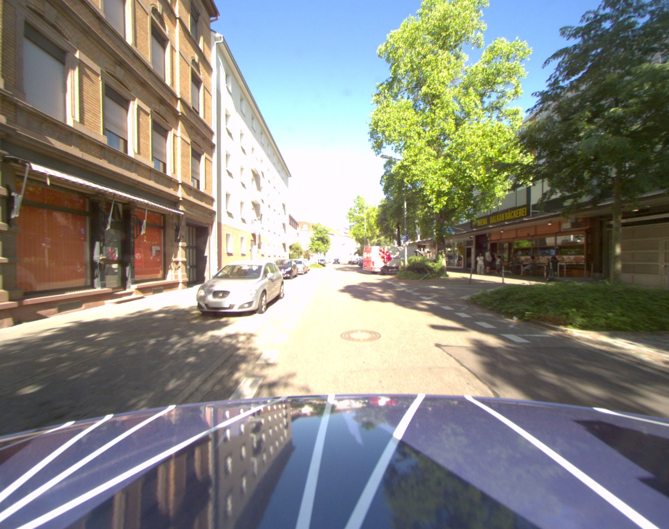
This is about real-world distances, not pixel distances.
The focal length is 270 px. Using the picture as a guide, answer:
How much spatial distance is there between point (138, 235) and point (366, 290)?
9.95m

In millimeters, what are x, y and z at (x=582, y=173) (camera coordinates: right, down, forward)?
(6662, -2442, 7167)

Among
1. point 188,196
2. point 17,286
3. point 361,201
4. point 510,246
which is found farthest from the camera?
point 361,201

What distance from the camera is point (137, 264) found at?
34.8 ft

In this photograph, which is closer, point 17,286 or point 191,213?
point 17,286

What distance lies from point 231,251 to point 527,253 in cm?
2338

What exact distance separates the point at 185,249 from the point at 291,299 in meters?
6.37

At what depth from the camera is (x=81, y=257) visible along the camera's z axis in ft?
27.1

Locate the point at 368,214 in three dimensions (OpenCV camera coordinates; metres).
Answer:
(6.94, -10.24, 54.72)

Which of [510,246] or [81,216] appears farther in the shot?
[510,246]

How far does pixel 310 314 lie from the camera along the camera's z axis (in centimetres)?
781

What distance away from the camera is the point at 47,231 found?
7.28 meters

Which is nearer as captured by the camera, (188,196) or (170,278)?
(170,278)

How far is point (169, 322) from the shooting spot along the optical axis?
7.00m

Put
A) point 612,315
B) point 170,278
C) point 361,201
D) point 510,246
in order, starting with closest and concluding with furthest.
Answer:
point 612,315, point 170,278, point 510,246, point 361,201

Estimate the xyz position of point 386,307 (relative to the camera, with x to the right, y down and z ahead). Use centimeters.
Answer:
(169, 139, 863)

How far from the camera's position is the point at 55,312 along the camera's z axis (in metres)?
6.98

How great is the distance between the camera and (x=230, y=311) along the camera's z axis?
21.5ft

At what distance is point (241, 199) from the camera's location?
2081 cm

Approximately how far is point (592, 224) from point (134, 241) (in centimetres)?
2181

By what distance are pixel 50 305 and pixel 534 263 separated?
74.2ft

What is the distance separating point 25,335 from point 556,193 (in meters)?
13.3

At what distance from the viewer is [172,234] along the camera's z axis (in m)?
12.6
